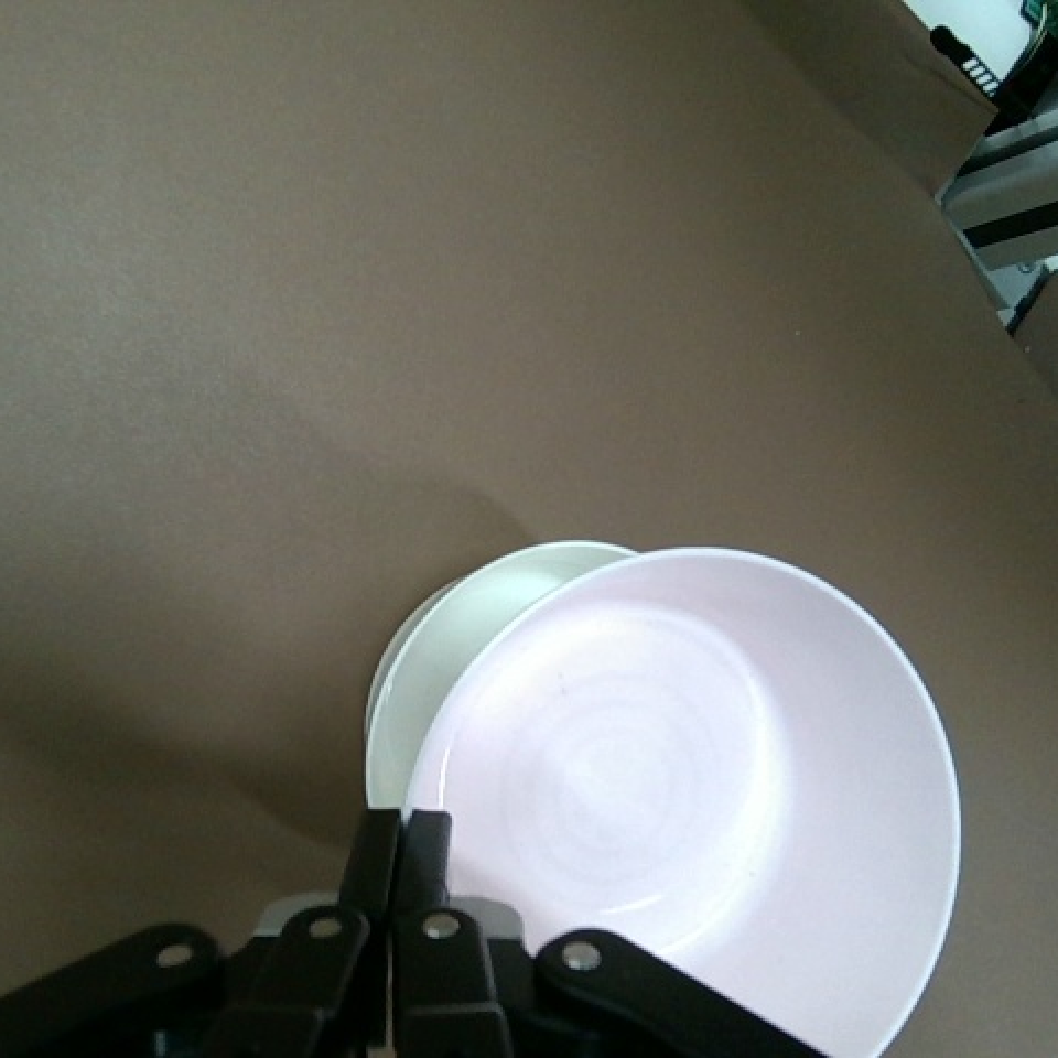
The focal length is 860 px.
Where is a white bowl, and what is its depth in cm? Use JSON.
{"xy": [693, 759], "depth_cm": 19.7}
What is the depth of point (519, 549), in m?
0.280
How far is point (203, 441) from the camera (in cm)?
24.4
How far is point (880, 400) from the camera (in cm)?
33.1
